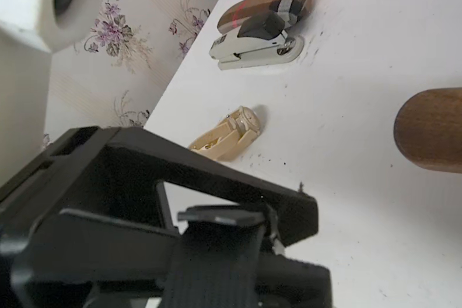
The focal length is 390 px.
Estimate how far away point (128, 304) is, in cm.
10.9
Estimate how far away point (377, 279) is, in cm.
31.7
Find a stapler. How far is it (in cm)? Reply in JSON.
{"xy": [256, 45], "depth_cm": 52.8}
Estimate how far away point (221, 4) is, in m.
0.702
